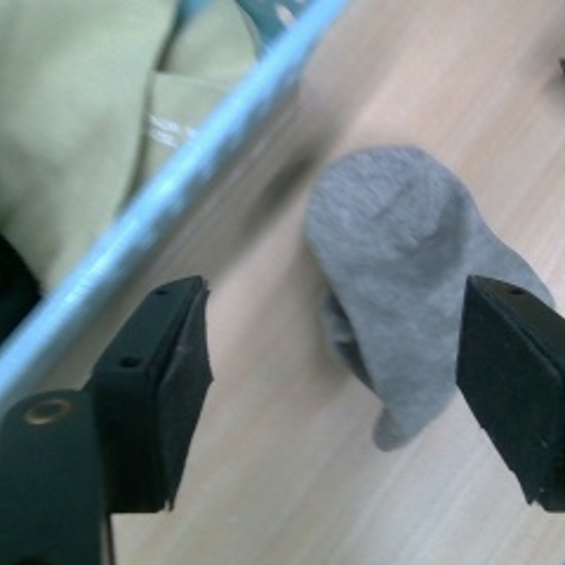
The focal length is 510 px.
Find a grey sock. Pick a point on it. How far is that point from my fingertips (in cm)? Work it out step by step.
Where the fingertips would meet: at (328, 316), depth ≈ 11.4 cm
Grey sock: at (401, 238), depth ≈ 18.8 cm
Forward = object depth - fingertip depth = 18.8 - 11.4 = 7.4 cm
Right of the fingertips ≈ 3.3 cm
Down from the fingertips ≈ -2.4 cm
Distance = sqrt(forward^2 + right^2 + down^2) = sqrt(7.4^2 + 3.3^2 + (-2.4)^2) = 8.5 cm
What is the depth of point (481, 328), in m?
0.094
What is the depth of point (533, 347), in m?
0.077
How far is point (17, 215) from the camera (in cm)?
17.5
